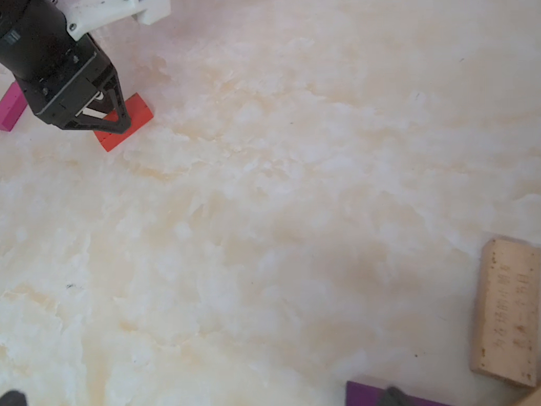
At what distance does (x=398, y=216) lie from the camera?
282 millimetres

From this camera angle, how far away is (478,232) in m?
0.272

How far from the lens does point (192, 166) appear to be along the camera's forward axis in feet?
1.060

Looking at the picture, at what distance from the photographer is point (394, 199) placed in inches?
11.34

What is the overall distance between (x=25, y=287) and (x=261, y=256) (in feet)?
0.716

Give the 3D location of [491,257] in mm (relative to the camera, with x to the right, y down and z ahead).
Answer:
(129, 32, 249)

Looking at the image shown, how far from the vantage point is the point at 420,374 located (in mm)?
236

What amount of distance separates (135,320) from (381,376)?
0.576 feet

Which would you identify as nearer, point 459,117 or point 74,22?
point 74,22

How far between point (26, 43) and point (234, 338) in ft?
0.755

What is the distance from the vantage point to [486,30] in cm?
34.8

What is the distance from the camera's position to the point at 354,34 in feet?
1.205

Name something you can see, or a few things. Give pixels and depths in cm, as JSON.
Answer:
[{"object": "table", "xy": [187, 248], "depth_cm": 28.7}]

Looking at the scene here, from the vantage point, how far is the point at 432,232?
274 mm

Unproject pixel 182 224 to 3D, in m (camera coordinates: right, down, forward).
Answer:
(-0.078, 0.017, 0.298)

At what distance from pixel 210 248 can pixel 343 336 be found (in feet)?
0.372

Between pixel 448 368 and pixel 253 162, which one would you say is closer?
pixel 448 368

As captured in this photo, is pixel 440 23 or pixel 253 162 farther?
pixel 440 23
